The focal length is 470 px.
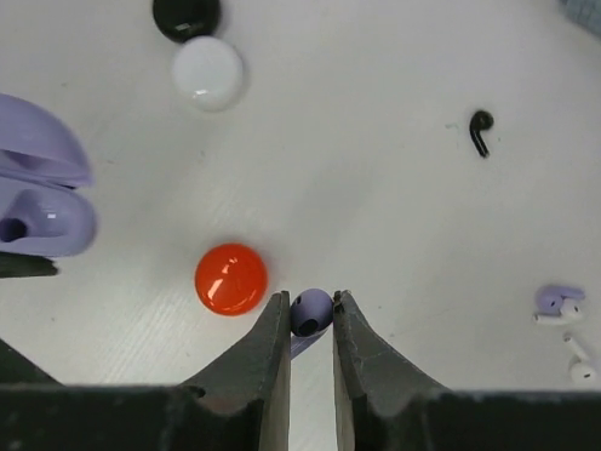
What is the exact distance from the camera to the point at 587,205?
0.318 m

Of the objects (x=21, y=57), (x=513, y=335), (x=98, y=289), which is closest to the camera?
(x=513, y=335)

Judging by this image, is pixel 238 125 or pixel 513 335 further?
pixel 238 125

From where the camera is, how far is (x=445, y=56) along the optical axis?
33.7 cm

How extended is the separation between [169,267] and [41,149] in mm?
219

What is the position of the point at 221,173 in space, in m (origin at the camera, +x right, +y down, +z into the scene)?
(-0.056, -0.036, 0.339)

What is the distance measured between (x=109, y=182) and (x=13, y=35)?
13.4 centimetres

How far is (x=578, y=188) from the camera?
320 millimetres

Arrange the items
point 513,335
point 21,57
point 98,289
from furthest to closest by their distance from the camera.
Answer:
point 21,57, point 98,289, point 513,335

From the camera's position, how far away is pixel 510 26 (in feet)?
1.103

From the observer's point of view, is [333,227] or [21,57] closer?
[333,227]

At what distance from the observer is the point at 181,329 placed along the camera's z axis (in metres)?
0.329

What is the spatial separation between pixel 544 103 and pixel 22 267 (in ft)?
1.082

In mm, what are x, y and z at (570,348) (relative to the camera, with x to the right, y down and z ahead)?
(183, 83, 308)

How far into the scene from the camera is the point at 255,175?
338 millimetres

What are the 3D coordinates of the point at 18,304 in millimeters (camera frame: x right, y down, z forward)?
(-200, 57, 340)

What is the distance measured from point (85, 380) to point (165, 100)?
20.6 cm

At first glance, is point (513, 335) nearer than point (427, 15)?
Yes

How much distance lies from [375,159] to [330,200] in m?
0.043

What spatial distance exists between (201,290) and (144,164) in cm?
10.2

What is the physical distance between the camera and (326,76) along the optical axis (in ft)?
1.122

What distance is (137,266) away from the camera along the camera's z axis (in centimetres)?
33.6

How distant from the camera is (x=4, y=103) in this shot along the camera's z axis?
12.3 cm
